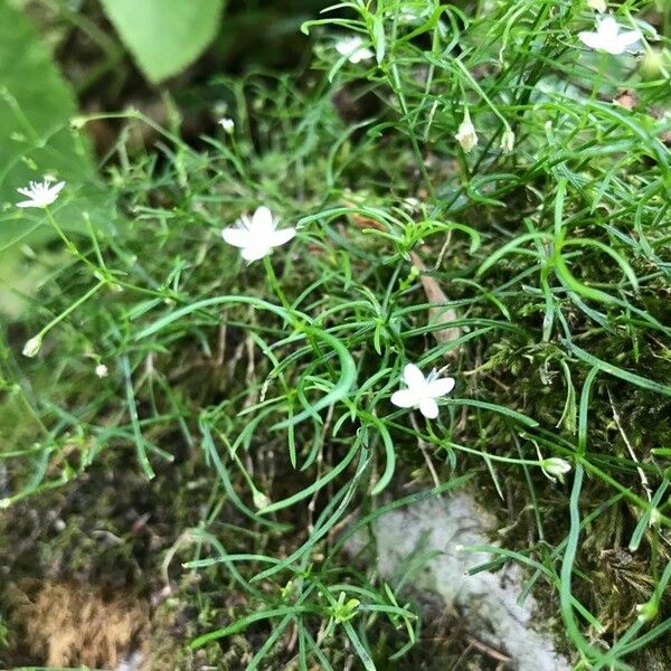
dist the rock at (455, 582) to the flower bud at (466, 134): 6cm
